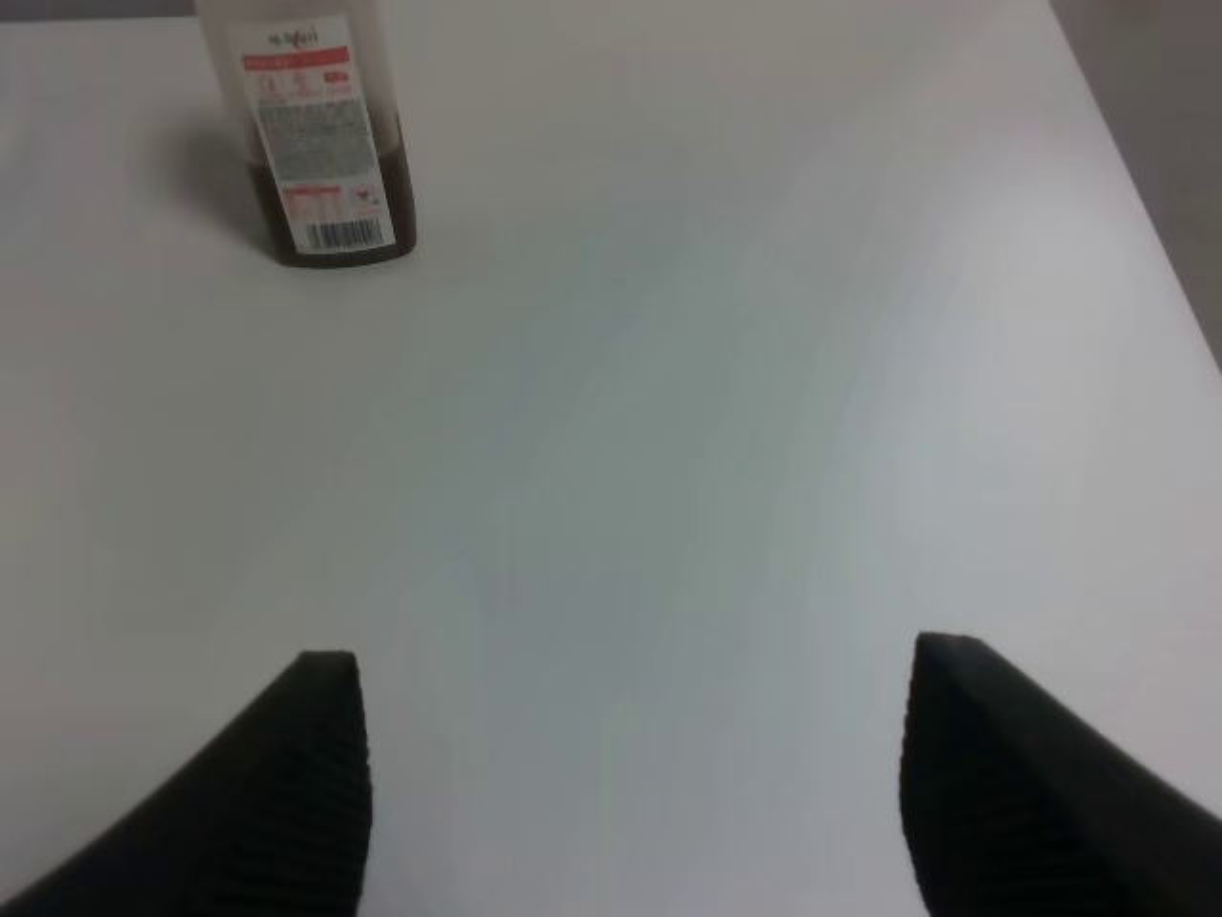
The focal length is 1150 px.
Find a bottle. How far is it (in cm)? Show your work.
Location: (302, 67)
Opposite edges: (240, 141), (395, 108)
Size in pixels = sqrt((395 - 240)^2 + (141 - 108)^2) = 158 px
Physical size ≈ 6.1 cm
Depth = focal length * physical size / size in pixels = 1150 * 6.1 / 158 = 44.4 cm
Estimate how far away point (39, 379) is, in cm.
46.1
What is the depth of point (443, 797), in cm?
35.7
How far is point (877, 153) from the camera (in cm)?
54.4
